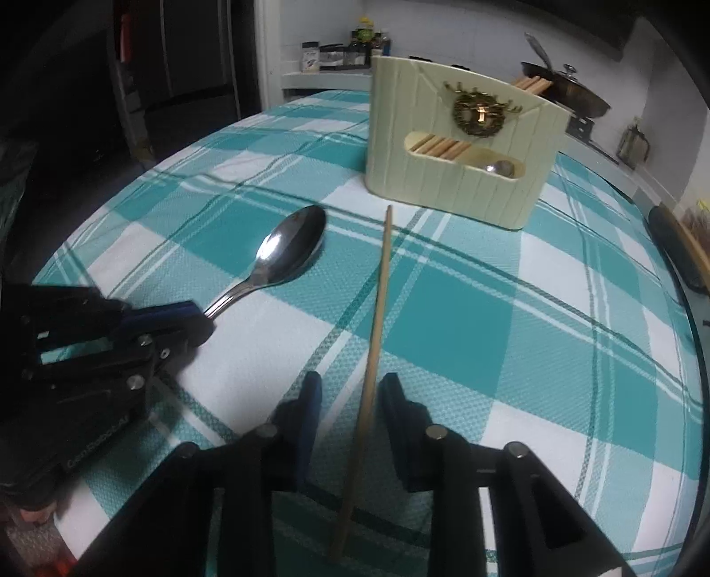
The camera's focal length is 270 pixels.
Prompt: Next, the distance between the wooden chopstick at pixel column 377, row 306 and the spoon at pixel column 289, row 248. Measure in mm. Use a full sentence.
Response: The distance from the wooden chopstick at pixel column 377, row 306 to the spoon at pixel column 289, row 248 is 63 millimetres.

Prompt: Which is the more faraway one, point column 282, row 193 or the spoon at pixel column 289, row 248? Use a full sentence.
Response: Looking at point column 282, row 193 and the spoon at pixel column 289, row 248, the one further back is point column 282, row 193.

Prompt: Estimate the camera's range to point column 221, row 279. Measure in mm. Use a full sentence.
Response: Measured from the camera, point column 221, row 279 is 167 millimetres away.

